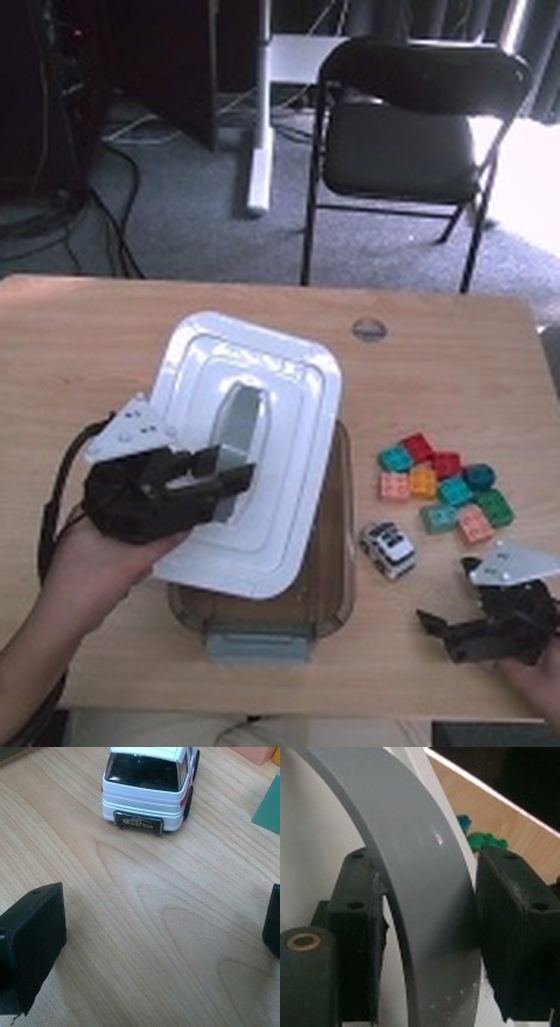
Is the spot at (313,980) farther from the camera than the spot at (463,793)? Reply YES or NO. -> NO
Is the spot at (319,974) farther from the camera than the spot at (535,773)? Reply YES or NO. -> NO
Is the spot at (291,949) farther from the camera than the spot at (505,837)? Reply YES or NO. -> NO
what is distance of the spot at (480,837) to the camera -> Seen from the camera, the spot at (480,837) lies at a depth of 17.6 inches.
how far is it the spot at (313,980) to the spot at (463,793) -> The segment joining the spot at (313,980) and the spot at (463,793) has a length of 19.7 inches.
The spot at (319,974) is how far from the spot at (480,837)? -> The spot at (319,974) lies at a distance from the spot at (480,837) of about 15.7 inches.
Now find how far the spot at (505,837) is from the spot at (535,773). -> Straight-line distance, the spot at (535,773) to the spot at (505,837): 36.7 inches.
